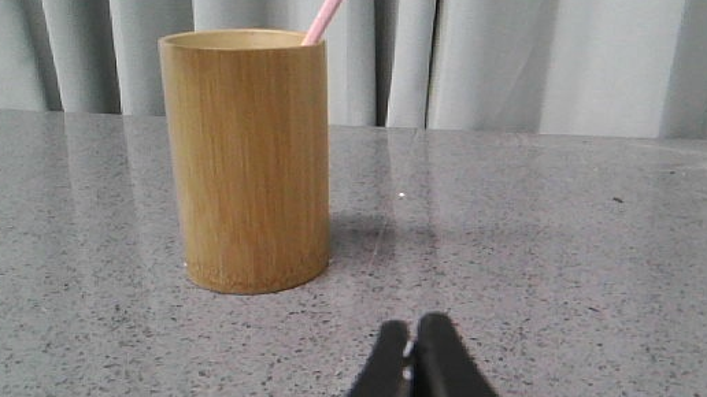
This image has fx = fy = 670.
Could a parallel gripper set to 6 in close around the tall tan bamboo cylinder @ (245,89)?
yes
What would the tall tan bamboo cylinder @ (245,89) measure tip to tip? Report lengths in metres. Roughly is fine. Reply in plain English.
The physical length of the tall tan bamboo cylinder @ (245,89) comes to roughly 0.15 m.
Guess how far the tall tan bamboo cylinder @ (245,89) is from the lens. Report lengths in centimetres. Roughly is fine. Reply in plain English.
The distance between the lens and the tall tan bamboo cylinder @ (245,89) is 32 cm.
